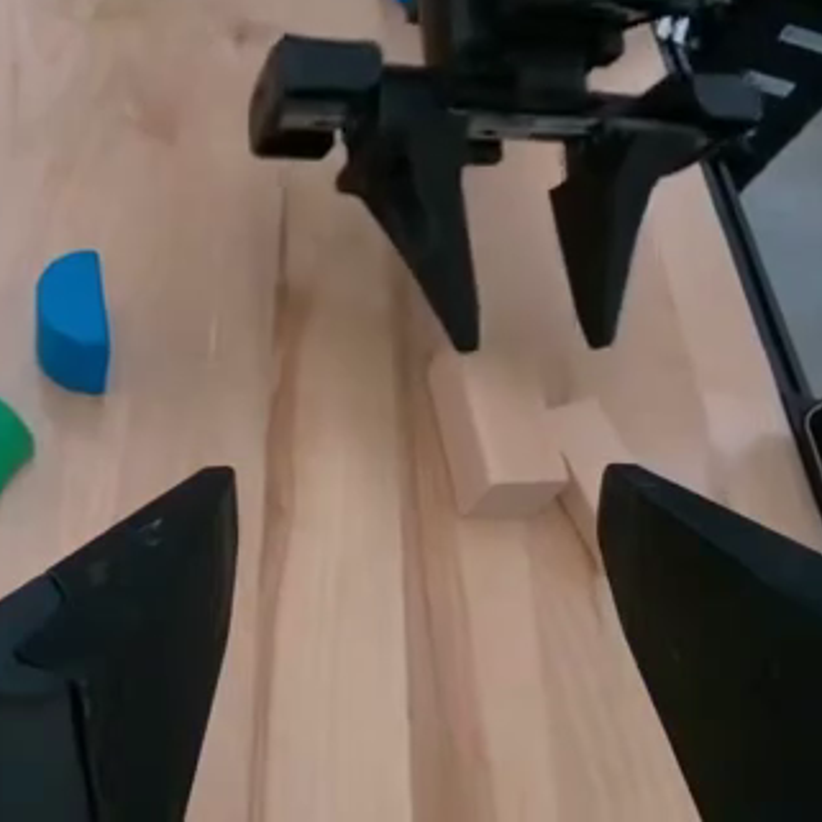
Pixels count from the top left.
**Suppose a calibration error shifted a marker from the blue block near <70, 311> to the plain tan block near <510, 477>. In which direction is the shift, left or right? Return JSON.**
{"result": "right"}

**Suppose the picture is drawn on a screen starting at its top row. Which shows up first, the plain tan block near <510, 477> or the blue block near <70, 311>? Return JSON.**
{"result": "the blue block"}

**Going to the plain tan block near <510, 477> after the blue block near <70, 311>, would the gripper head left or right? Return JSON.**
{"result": "right"}

